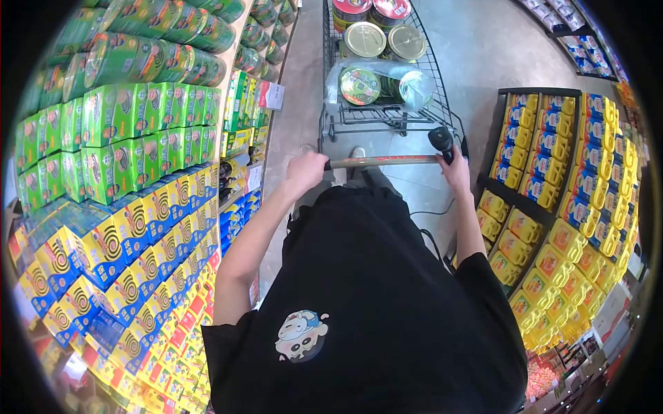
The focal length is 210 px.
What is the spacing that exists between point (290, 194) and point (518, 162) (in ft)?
5.06

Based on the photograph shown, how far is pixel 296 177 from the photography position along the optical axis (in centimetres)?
43.4

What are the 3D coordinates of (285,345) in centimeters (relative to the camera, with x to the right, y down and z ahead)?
(-5.0, 15.3, 21.2)

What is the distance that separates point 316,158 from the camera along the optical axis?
1.594 ft

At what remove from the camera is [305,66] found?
47.35 inches

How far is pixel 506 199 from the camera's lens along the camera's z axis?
1159 millimetres

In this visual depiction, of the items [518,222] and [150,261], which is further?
[518,222]

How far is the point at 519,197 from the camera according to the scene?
98.9cm

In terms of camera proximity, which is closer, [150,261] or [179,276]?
[150,261]

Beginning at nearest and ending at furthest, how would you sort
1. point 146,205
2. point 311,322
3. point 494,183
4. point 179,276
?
point 311,322
point 146,205
point 179,276
point 494,183

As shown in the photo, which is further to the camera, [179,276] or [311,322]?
[179,276]

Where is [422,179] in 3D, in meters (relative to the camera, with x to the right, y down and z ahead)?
(0.724, -0.273, 1.513)

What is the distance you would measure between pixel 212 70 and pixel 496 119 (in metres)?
1.93

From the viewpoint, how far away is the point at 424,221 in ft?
5.86

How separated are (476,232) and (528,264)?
1227mm

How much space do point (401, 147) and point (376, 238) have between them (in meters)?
1.31

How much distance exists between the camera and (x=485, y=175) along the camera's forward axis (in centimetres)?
134.7

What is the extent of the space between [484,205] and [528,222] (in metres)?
0.44

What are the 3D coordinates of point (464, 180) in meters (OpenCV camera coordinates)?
(0.361, -0.091, 0.474)

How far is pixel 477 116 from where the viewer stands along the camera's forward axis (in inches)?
47.41

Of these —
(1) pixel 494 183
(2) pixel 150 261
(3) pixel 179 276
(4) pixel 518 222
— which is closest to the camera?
(2) pixel 150 261

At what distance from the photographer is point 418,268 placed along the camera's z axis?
29.1 centimetres

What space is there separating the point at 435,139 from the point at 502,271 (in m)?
1.17
